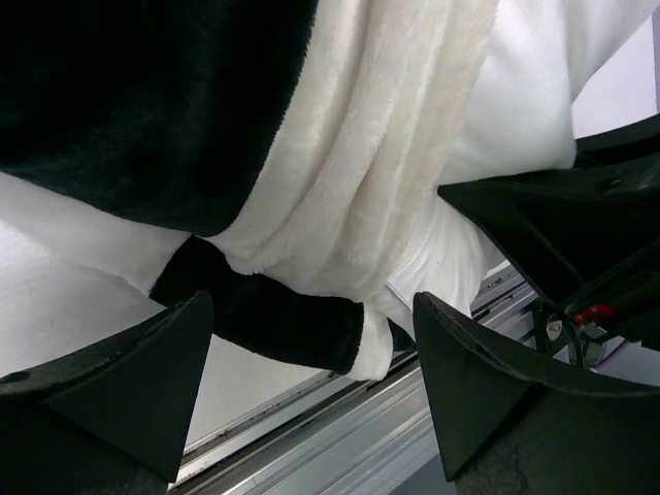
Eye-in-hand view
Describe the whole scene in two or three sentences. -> Soft black and white fabric, some of it plush, lies on a pale flat surface edged with metal rails. Two dark gripper fingers reach in from the bottom of the view. On the right is a black mechanical part with a bit of red and some wiring near it.
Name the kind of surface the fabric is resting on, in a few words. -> A smooth, pale, flat surface
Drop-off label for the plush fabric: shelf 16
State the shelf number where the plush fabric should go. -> The plush fabric should go on shelf 16.
Compute the depth of the spot at 134,189 in camera coordinates. Use a full sentence. -> The spot at 134,189 appears at a camera distance of 126mm.
Now determine: the rail at 340,433 or the spot at 143,302, which is farther from the camera? Use a full sentence. -> Comparing the rail at 340,433 with the spot at 143,302, the object at greater depth is the rail at 340,433.
What's the distance from my viewpoint to the spot at 326,64? Use a full sentence. -> The distance between the lens and the spot at 326,64 is 117mm.
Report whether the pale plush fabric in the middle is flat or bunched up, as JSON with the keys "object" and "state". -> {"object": "pale plush fabric", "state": "bunched up"}
